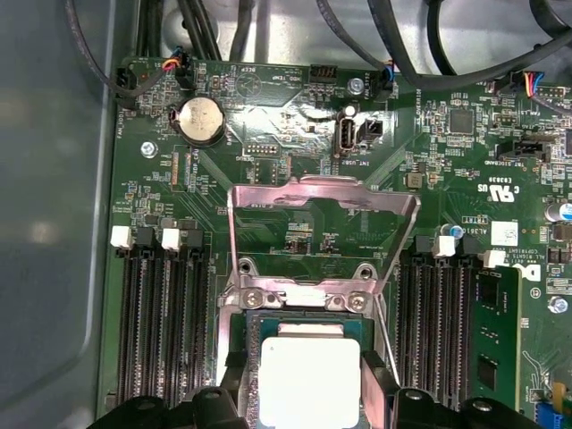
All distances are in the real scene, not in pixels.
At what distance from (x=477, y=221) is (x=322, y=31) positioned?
122 mm

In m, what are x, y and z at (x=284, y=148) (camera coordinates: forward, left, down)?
(0.165, 0.000, -0.032)

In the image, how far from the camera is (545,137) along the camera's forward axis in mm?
168

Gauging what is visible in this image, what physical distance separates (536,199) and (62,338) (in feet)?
0.71

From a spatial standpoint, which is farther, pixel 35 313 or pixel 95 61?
pixel 95 61

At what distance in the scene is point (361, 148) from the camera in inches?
6.56

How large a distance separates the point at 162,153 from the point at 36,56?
61mm

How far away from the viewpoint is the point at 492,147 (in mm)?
169

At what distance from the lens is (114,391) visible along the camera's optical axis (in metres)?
0.15

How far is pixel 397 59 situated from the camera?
0.453 feet

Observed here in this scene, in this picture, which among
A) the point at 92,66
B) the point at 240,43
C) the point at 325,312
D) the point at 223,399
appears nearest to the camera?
the point at 223,399

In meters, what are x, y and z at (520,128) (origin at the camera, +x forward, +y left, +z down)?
(0.170, -0.114, -0.044)

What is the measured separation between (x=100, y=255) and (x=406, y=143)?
14.8 cm

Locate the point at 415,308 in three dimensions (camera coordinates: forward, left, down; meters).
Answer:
(0.161, -0.060, 0.041)

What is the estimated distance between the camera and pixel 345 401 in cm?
14.2

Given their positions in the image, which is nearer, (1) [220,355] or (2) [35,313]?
(2) [35,313]

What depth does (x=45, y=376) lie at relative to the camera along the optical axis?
12.4cm

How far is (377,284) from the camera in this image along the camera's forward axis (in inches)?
6.37

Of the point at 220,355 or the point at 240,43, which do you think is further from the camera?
the point at 240,43

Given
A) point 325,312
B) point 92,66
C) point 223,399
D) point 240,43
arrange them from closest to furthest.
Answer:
point 223,399 < point 92,66 < point 325,312 < point 240,43

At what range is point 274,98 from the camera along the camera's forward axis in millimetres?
166

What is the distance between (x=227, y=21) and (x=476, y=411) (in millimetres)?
197

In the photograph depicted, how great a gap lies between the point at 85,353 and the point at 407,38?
0.21m
